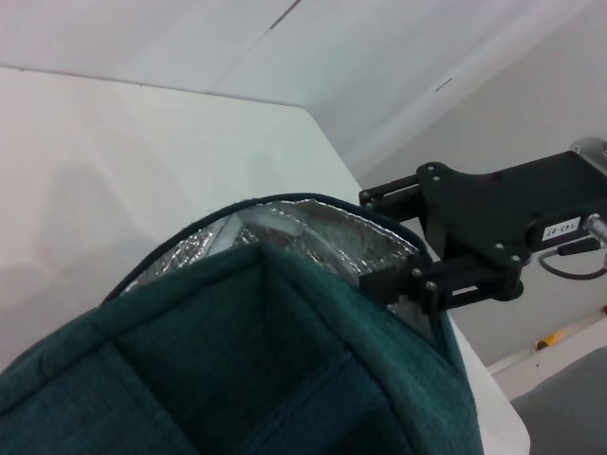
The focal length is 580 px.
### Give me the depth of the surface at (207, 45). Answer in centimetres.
53.3 centimetres.

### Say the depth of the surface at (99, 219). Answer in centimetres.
41.1 centimetres.

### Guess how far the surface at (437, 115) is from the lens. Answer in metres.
1.403 metres.

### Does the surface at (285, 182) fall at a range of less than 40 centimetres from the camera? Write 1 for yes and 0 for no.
0

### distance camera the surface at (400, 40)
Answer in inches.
31.4 inches.

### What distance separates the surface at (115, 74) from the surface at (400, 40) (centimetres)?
44.1 centimetres.

